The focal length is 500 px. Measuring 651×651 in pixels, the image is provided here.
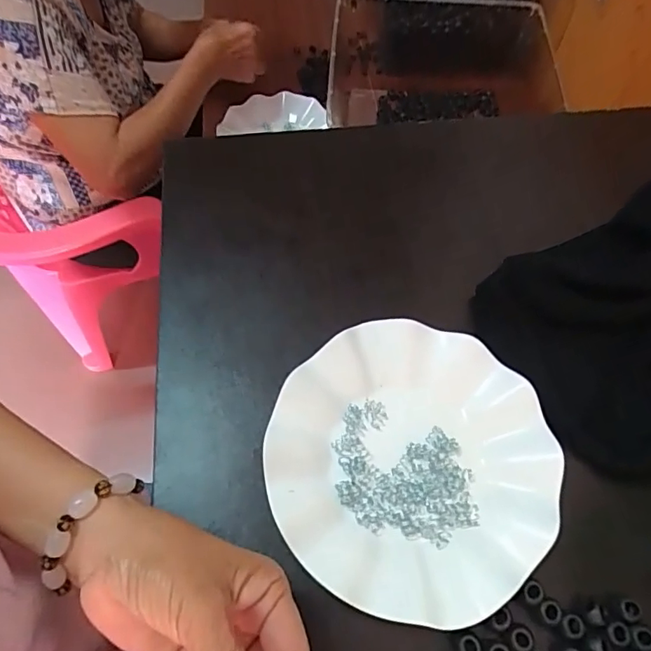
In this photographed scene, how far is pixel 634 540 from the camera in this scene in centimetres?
33.9

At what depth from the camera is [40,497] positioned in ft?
0.852

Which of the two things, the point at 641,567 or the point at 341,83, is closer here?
the point at 641,567

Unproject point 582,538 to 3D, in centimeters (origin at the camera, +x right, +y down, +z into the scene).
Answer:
(18.2, 15.1, 35.4)

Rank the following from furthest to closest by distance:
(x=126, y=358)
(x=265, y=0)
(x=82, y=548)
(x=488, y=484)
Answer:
(x=126, y=358) → (x=265, y=0) → (x=488, y=484) → (x=82, y=548)

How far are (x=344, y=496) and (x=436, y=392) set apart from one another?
9.7cm

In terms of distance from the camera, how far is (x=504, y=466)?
33.0 cm

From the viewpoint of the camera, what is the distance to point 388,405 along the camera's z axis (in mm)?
355

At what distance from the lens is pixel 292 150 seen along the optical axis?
467 mm

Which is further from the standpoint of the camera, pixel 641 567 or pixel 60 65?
pixel 60 65

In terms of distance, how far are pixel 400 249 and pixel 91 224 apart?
51.8cm

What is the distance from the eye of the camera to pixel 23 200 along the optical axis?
758 millimetres

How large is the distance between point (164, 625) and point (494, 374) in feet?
0.830

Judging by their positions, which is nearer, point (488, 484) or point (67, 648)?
point (67, 648)

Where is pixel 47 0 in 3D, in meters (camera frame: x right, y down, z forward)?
(-0.309, -0.362, 0.556)

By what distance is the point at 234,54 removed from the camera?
2.192ft

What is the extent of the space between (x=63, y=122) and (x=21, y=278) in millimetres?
416

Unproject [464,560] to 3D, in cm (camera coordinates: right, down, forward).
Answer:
(8.4, 14.3, 30.3)

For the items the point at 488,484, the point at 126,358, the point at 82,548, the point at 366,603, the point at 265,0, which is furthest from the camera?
the point at 126,358

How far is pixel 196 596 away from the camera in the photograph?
216 mm

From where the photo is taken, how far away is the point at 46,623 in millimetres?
256

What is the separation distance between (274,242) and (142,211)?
398mm

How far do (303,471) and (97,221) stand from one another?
0.577 metres
